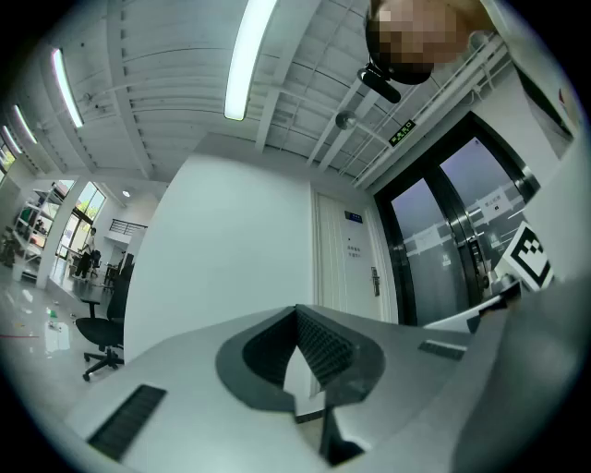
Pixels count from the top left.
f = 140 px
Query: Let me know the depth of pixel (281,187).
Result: About 156.3 cm
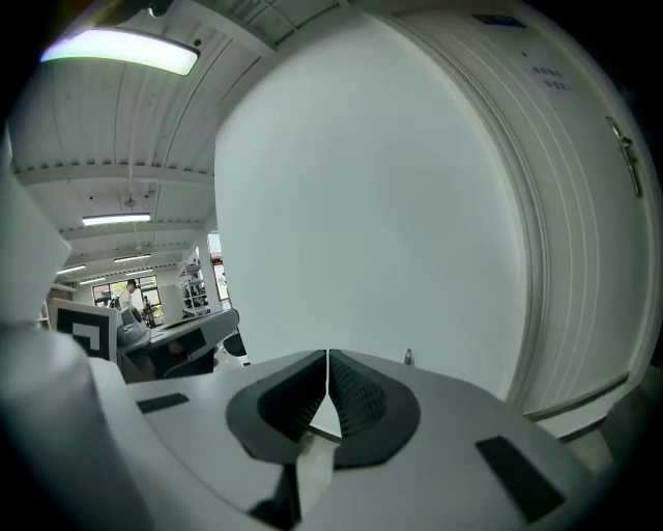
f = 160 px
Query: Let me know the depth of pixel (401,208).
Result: About 43.7 cm
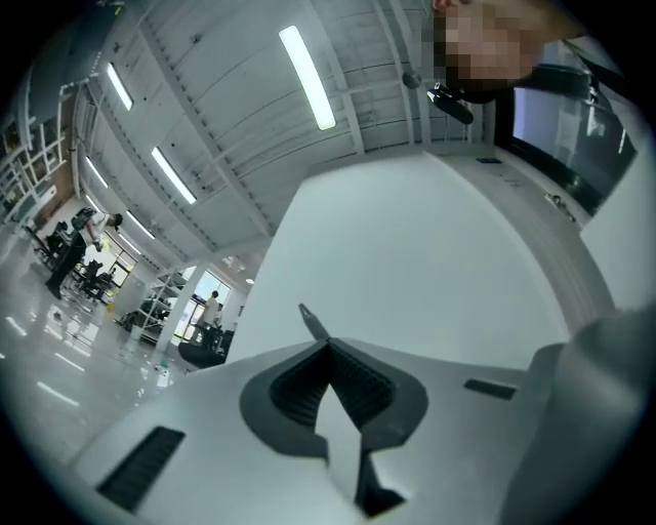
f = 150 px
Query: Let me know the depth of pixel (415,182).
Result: About 105.8 cm
